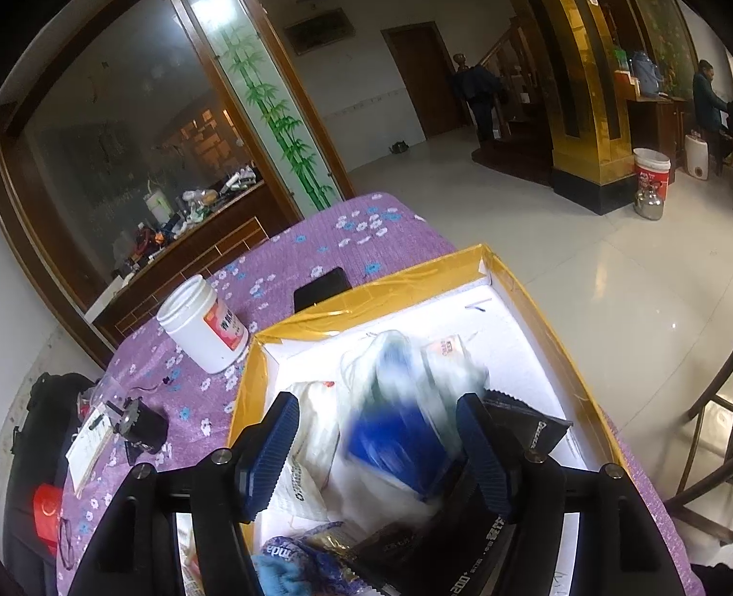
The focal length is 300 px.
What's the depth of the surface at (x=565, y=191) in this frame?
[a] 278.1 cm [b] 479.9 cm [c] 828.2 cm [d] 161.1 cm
[d] 161.1 cm
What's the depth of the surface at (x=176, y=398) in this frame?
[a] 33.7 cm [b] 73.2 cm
[a] 33.7 cm
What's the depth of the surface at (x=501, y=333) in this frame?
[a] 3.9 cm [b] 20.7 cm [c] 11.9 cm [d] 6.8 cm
[b] 20.7 cm
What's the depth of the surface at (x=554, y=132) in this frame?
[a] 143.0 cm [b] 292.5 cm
[a] 143.0 cm
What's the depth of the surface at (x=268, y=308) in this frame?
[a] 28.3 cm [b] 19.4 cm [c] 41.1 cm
[c] 41.1 cm
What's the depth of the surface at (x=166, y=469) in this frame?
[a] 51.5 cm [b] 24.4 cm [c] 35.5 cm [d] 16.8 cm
[b] 24.4 cm
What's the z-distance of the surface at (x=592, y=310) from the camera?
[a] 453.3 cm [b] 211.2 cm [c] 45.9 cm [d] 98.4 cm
[d] 98.4 cm
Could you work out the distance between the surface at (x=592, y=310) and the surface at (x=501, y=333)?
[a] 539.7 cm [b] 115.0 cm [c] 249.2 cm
[b] 115.0 cm
